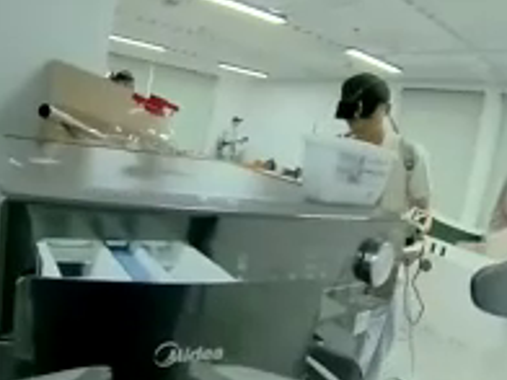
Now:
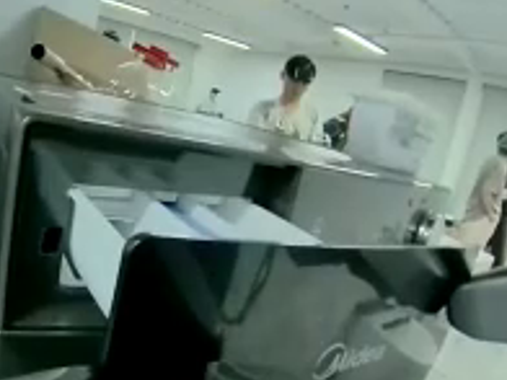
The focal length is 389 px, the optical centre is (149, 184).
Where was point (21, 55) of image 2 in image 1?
[32, 113]
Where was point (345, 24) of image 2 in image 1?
[357, 47]
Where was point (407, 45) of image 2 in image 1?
[420, 61]
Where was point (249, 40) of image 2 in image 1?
[266, 68]
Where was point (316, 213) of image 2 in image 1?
[238, 253]
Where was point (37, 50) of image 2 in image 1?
[44, 109]
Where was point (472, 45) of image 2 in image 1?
[485, 56]
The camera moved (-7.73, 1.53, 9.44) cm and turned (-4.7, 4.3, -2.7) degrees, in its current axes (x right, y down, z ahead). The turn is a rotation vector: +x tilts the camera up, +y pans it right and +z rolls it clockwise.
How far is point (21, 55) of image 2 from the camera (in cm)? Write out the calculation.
Match in image 1: (32, 113)
Lens distortion: too large to triangulate
Depth by eye ≈ 152.6 cm
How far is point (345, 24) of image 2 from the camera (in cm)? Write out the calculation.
Match in image 1: (357, 47)
Lens distortion: too large to triangulate
Depth by eye ≈ 474.1 cm
